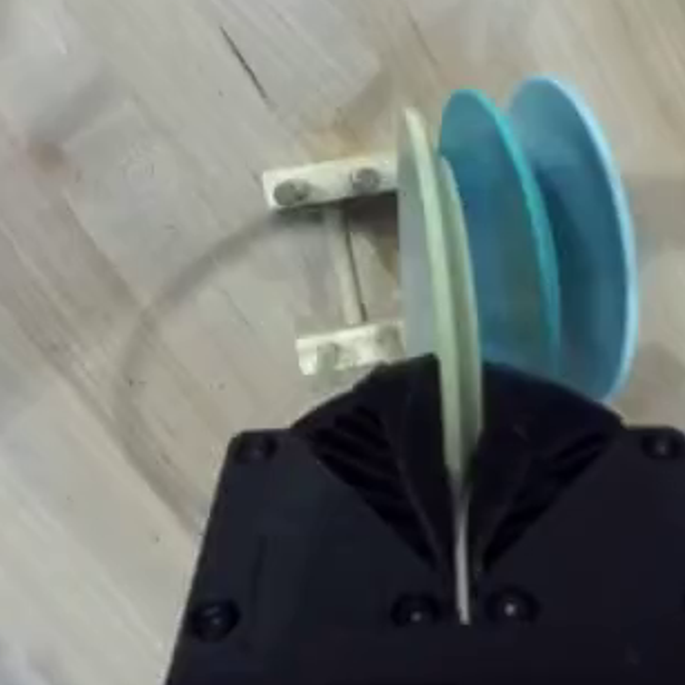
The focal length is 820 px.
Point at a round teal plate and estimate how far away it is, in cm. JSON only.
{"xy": [558, 128], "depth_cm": 25.7}
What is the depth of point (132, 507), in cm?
35.1
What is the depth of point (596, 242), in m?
0.25
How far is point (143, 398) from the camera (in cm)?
34.3
